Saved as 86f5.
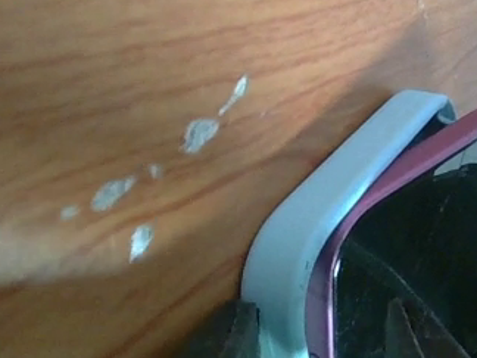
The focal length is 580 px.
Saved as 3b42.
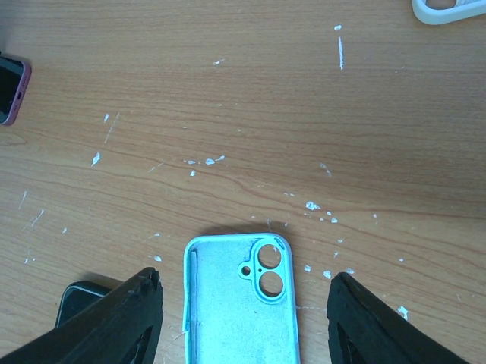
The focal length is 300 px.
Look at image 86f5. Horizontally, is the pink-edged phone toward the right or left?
Right.
